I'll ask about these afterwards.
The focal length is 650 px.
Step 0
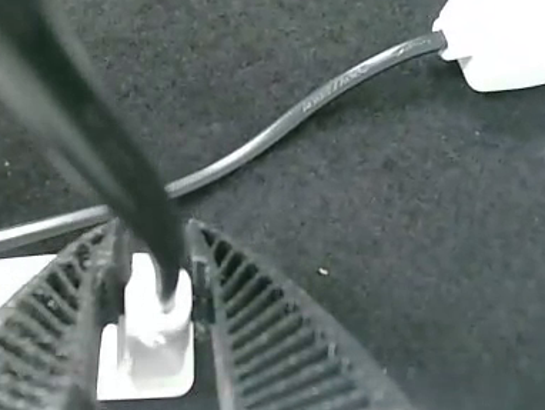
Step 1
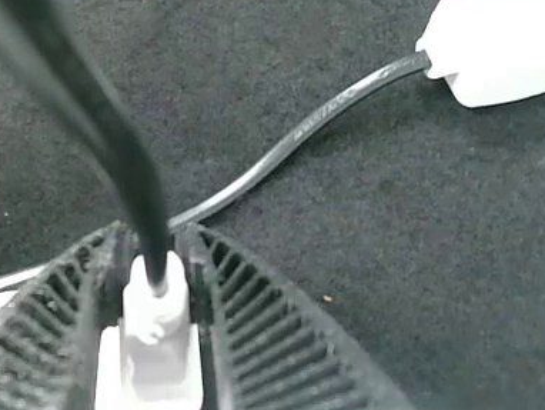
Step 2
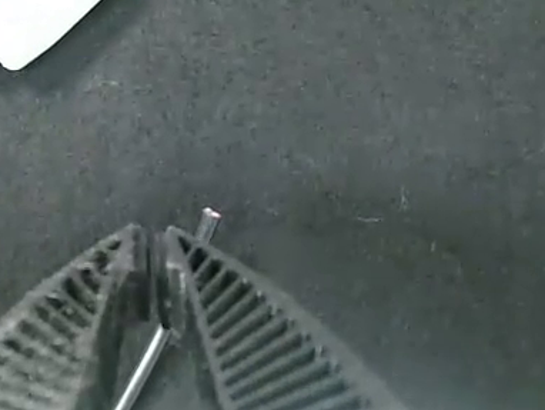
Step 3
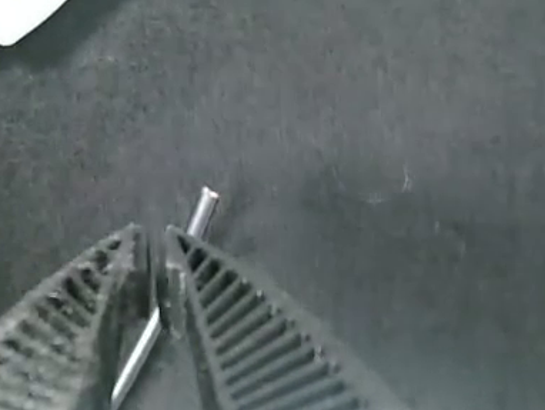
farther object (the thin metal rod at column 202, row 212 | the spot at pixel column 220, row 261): The thin metal rod at column 202, row 212
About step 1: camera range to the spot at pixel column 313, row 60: 18.6 cm
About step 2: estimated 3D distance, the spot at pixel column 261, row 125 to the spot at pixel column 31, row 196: 7.4 cm
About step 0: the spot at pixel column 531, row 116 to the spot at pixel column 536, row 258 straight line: 3.9 cm
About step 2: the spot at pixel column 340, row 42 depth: 20.4 cm
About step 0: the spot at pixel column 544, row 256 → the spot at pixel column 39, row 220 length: 12.7 cm
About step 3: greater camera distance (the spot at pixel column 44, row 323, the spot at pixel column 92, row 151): The spot at pixel column 92, row 151
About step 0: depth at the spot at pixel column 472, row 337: 16.4 cm
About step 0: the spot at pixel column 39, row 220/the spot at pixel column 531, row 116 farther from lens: The spot at pixel column 531, row 116
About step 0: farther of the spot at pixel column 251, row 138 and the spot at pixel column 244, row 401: The spot at pixel column 251, row 138
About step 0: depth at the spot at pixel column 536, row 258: 17.2 cm
